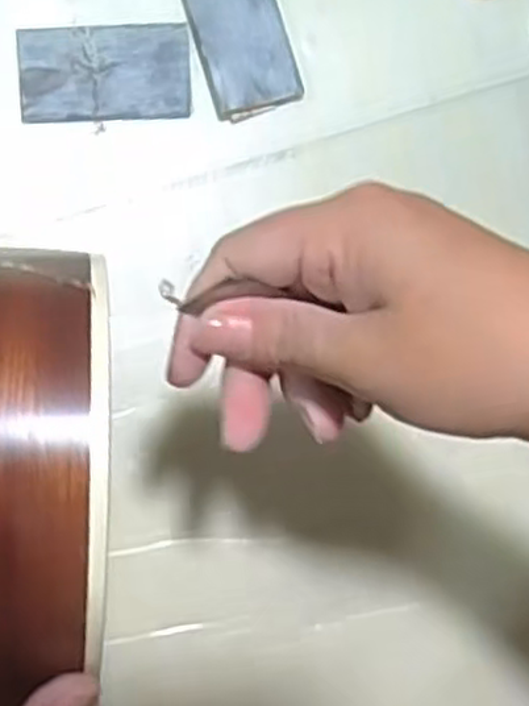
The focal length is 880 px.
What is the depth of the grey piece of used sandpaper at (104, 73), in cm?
40.4
